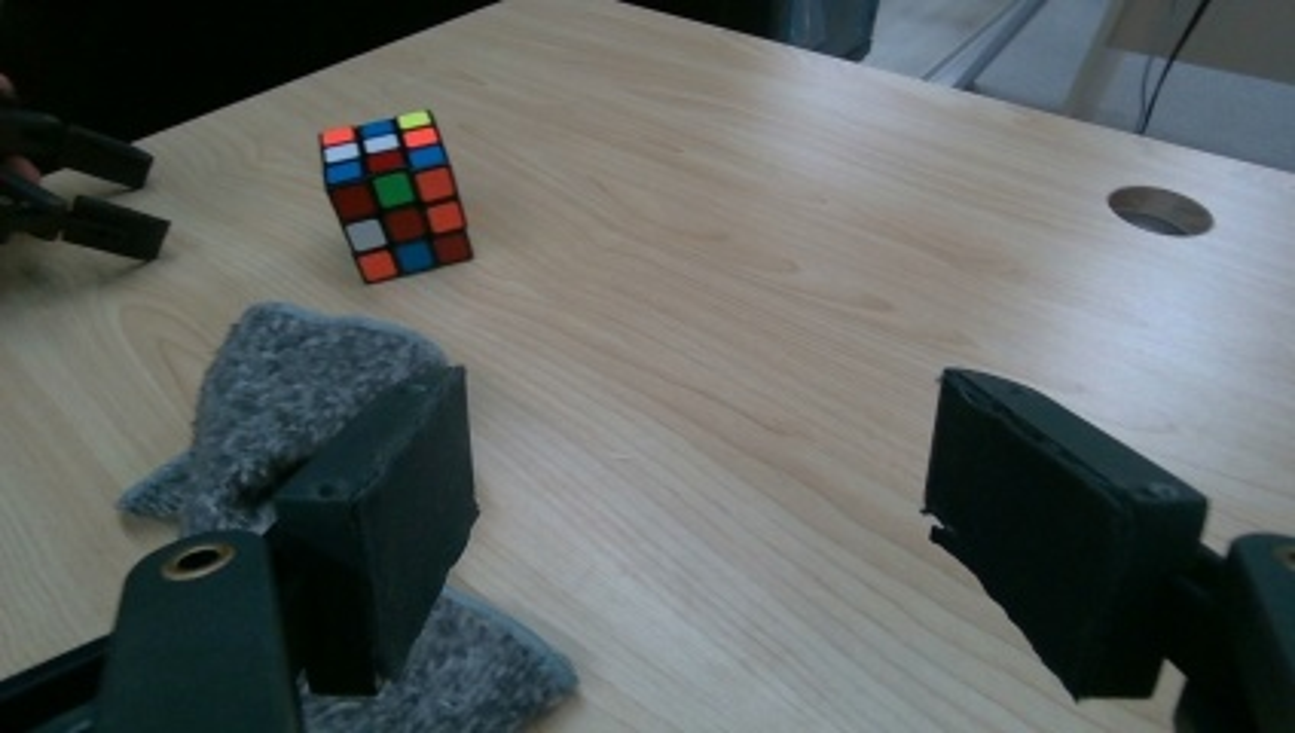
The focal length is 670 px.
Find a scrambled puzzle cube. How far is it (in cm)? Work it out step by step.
Location: (389, 175)
Edge pixels: (376, 124), (413, 272)
Span in pixels = sqrt((413 - 376)^2 + (272 - 124)^2) = 153 px
Physical span: about 7.3 cm
Depth = focal length * physical span / span in pixels = 670 * 7.3 / 153 = 32.0 cm
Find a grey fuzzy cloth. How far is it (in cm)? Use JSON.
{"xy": [303, 364], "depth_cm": 21.4}
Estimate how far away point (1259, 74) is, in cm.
117.1
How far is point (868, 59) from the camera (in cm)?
198.3
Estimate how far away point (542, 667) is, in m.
0.19
